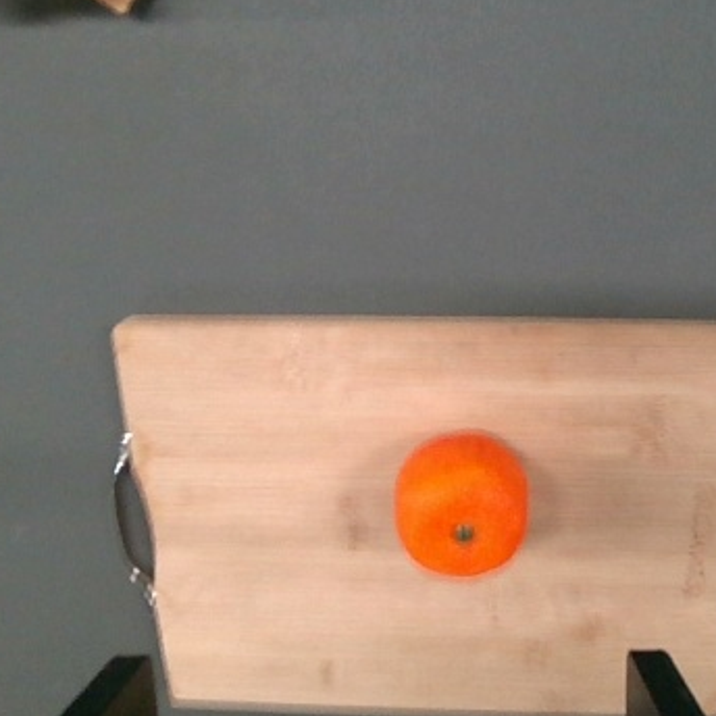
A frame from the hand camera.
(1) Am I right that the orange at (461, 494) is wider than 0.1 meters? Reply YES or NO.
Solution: NO
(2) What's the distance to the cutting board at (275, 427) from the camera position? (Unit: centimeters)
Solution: 42.4 centimeters
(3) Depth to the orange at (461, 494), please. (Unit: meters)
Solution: 0.373 meters
